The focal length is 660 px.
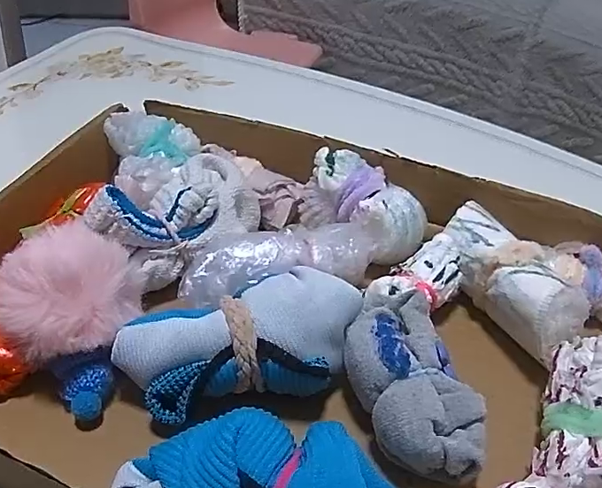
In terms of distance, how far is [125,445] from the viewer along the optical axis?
0.250 metres

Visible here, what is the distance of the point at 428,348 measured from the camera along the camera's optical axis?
0.801ft

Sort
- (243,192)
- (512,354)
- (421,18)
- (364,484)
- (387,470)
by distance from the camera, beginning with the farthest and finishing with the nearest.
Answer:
(421,18)
(243,192)
(512,354)
(387,470)
(364,484)

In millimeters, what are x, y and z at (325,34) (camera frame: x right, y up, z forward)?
(46, 404, 1224)

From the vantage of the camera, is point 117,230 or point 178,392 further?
point 117,230

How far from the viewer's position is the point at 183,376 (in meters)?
0.244

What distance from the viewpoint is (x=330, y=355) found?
0.254 meters

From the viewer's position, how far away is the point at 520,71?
107.1cm

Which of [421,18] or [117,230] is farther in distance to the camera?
[421,18]

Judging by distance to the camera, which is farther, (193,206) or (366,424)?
(193,206)

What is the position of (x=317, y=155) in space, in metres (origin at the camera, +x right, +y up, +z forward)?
(0.008, 0.047, 0.342)

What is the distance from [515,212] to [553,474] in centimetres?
15.0

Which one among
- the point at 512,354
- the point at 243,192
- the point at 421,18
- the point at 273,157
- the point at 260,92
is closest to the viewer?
the point at 512,354

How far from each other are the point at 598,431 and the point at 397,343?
0.282ft

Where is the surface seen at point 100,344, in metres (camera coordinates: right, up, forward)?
(-0.080, -0.039, 0.253)

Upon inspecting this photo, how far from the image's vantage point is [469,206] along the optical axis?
326mm

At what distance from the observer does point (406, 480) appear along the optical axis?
0.241m

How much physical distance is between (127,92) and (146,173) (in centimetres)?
22.3

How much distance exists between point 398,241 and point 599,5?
101.4 centimetres

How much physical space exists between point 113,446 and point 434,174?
209 millimetres

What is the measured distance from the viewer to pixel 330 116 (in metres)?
0.486

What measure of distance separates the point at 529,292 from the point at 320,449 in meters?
0.125

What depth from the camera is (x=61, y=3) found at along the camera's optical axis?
7.182 feet
